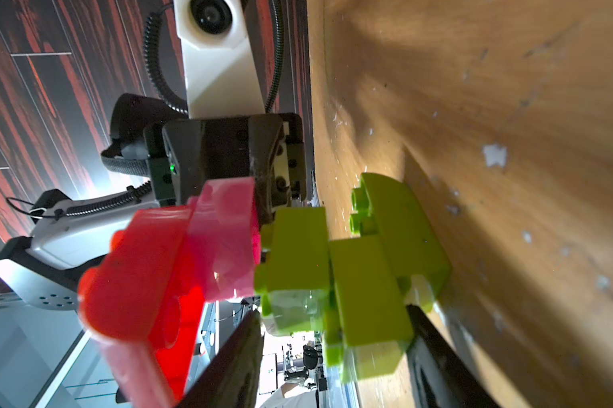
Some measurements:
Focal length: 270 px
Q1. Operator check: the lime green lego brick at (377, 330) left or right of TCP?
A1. Right

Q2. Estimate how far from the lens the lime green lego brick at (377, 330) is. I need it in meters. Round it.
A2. Approx. 0.07 m

